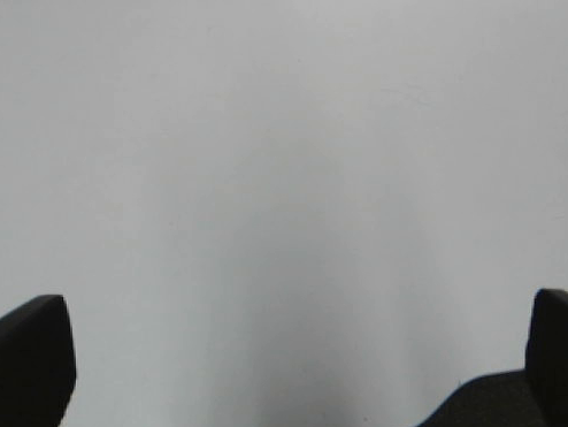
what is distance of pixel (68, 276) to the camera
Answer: It's 336 mm away.
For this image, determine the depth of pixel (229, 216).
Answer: Depth: 350 mm.
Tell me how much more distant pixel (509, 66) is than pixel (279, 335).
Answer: Looks like 65 mm.
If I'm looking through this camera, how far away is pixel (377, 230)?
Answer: Approximately 347 mm.
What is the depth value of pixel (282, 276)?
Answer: 336 mm or so.
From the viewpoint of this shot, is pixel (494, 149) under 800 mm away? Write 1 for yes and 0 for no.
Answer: 1
